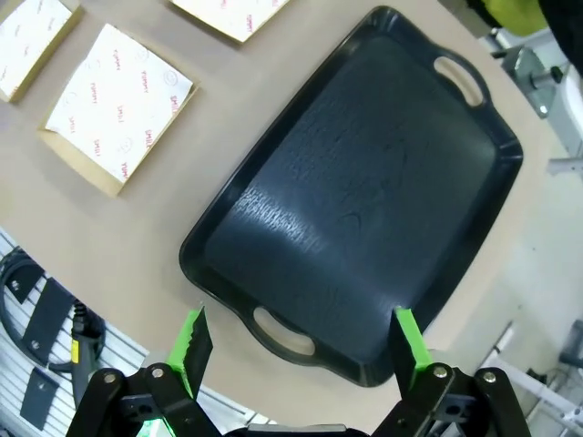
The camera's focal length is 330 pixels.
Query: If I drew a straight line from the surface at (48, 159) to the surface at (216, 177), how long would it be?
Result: 20.0 cm.
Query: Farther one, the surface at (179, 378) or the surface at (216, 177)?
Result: The surface at (216, 177).
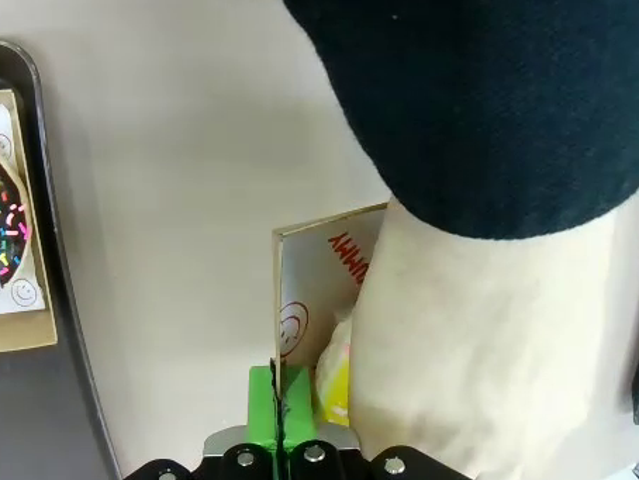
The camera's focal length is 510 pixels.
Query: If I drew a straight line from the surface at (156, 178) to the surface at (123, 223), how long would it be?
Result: 3.4 cm.
